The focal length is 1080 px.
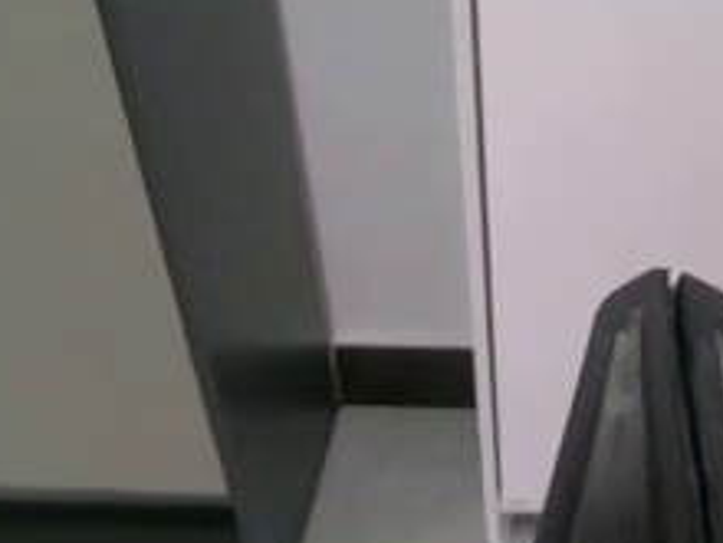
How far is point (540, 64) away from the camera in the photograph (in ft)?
1.82

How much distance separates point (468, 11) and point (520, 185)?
0.330 feet

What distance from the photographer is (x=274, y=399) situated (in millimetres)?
847

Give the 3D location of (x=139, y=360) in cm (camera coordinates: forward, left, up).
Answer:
(71.6, 13.4, -5.6)

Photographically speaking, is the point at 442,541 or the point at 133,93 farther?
the point at 442,541

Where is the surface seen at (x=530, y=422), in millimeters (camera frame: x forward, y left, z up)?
(697, -107, -97)

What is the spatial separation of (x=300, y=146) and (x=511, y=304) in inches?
12.29

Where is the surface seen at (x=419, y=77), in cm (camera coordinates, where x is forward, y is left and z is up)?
(86.0, -4.5, 14.7)

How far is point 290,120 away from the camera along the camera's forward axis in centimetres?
87.0

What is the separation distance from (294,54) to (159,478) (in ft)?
1.08

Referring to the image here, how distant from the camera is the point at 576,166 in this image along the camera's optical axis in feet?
1.92

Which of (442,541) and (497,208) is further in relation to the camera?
(442,541)

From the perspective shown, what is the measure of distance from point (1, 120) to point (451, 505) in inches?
18.79

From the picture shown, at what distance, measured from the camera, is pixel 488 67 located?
22.16 inches

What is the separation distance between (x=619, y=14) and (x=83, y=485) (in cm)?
49.1

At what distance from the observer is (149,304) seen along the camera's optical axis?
0.69 meters

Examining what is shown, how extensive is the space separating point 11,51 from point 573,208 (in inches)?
11.69

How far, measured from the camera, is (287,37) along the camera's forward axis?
2.825 feet

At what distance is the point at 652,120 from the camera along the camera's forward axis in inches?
22.12

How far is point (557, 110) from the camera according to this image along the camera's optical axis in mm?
568

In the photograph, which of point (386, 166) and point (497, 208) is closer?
point (497, 208)
